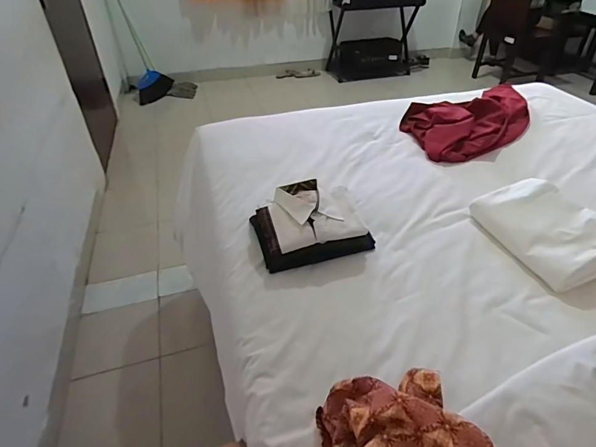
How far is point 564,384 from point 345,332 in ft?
1.13

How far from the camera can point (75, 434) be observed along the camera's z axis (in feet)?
3.81

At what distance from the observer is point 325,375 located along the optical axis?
0.68m

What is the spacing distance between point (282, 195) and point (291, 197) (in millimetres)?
22

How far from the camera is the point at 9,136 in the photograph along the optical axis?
3.801 feet

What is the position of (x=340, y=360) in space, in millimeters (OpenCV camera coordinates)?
(75, 237, 692)

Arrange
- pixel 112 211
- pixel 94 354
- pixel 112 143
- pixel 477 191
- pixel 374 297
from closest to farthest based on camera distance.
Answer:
pixel 374 297 → pixel 477 191 → pixel 94 354 → pixel 112 211 → pixel 112 143

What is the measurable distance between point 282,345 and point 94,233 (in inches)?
57.01

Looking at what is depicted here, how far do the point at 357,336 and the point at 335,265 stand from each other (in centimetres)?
18.0

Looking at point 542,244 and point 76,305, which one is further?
point 76,305

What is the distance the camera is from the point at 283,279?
2.782ft

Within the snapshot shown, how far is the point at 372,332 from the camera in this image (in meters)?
0.73

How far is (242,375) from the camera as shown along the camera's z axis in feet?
2.31

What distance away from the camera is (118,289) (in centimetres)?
167.0

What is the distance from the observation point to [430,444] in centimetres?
44.5

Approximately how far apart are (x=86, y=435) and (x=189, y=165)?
0.84m

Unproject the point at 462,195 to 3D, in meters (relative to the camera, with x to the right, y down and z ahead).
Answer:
(0.444, -0.076, 1.050)

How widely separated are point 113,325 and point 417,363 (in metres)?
1.25

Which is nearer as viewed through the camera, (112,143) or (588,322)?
(588,322)

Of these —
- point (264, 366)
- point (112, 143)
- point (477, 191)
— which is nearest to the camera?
point (264, 366)

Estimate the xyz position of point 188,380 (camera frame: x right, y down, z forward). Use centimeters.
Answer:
(-34.6, 49.7, 130.2)

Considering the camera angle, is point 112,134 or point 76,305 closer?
point 76,305

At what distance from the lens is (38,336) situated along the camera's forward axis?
3.956ft
